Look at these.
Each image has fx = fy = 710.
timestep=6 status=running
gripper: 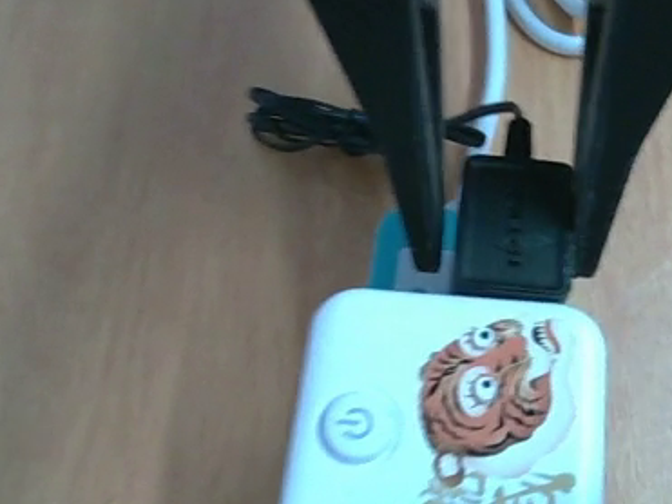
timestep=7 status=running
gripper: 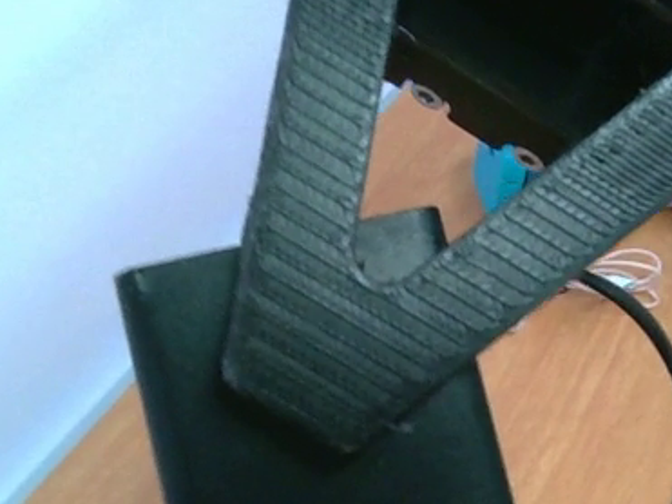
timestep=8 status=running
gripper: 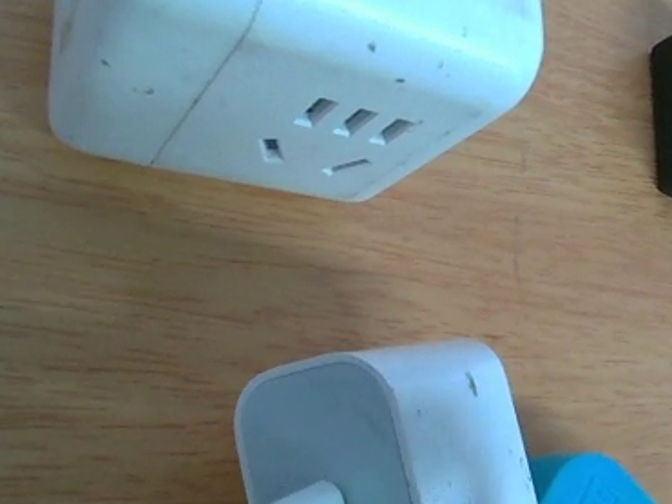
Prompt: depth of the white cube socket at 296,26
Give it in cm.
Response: 8.4

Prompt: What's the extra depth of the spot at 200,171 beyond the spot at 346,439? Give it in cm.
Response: 3.6

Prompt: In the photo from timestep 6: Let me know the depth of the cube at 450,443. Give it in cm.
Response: 12.1

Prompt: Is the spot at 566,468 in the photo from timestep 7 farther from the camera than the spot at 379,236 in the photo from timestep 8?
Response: Yes.

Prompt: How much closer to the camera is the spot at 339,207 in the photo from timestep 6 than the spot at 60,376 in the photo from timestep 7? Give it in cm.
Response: 27.4

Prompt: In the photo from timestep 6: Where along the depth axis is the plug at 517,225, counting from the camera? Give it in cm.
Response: 15.3

